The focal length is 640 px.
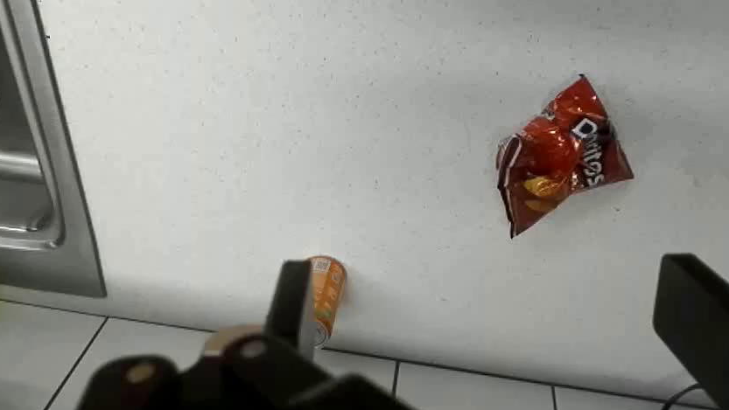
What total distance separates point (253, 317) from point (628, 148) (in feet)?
1.61

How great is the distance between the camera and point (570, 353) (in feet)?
2.53

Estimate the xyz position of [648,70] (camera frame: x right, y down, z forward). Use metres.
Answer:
(0.250, -0.119, 0.569)

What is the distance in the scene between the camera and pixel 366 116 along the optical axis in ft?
2.10

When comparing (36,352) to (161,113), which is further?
(36,352)

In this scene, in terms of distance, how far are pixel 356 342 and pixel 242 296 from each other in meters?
0.16

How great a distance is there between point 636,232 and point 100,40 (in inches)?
22.83

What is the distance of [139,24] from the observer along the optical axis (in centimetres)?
63.1

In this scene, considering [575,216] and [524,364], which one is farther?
[524,364]

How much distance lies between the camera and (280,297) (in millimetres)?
138

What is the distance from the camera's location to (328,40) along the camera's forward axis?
605mm

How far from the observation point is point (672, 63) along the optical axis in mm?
563

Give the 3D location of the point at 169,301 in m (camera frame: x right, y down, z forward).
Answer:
(-0.255, 0.126, 0.836)

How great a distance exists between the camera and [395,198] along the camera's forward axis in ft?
2.25

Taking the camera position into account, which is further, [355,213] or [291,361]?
[355,213]

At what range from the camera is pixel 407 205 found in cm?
69.0

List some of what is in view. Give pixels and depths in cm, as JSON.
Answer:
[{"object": "sachet", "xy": [564, 153], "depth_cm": 58.6}]

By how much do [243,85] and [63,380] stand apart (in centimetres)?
42.9
